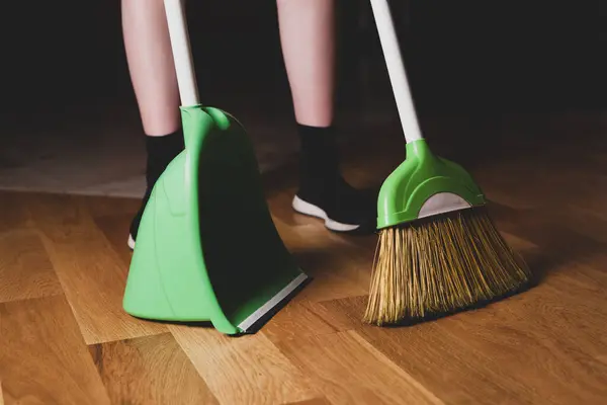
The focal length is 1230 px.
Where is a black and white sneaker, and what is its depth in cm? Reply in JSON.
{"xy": [340, 209], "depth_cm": 236.5}
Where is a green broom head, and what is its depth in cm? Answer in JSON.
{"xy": [436, 245], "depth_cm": 190.5}
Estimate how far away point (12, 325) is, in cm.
192.0
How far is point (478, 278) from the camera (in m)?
1.940
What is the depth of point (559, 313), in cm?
190.7
